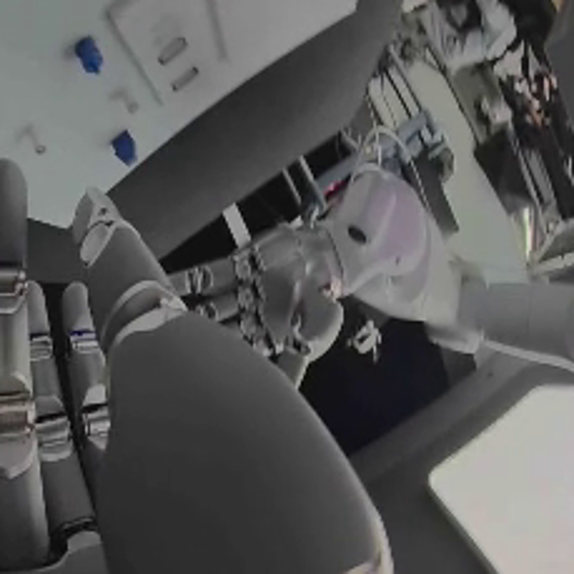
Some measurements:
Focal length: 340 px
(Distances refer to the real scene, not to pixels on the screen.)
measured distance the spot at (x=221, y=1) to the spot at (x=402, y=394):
123.4 inches.
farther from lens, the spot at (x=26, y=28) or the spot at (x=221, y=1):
The spot at (x=221, y=1).
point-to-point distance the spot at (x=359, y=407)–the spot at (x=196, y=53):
119.4 inches.
